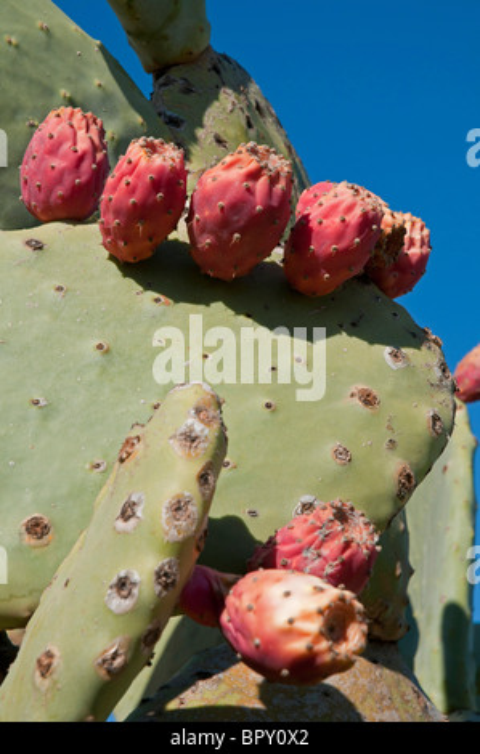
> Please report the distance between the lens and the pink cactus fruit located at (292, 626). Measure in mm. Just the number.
692
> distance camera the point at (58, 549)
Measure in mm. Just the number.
804
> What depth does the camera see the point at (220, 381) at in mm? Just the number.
867
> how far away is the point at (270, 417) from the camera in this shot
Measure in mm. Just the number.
859
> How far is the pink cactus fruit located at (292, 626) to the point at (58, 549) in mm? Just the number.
170
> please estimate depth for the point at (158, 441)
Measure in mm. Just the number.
714
